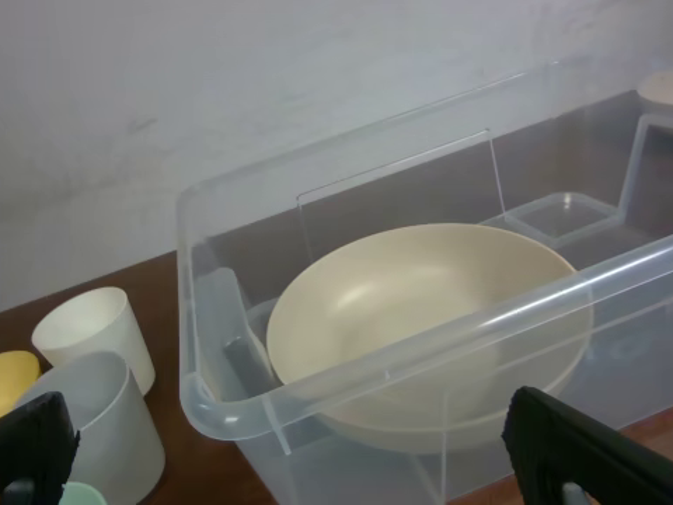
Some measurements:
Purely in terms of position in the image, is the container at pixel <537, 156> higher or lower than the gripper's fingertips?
higher
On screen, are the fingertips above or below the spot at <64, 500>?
above
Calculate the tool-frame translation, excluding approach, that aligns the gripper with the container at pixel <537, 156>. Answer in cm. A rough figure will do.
24 right, then 4 down
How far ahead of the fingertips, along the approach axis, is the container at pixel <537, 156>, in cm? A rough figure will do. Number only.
37
